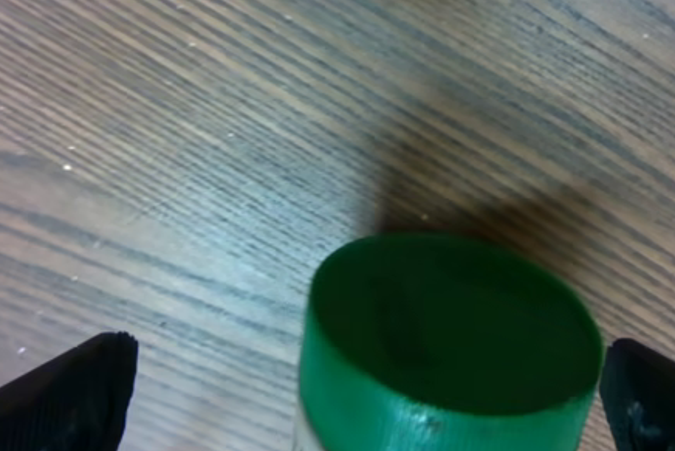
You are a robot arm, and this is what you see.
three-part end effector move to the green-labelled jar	Right by 2 centimetres, down by 0 centimetres, back by 0 centimetres.
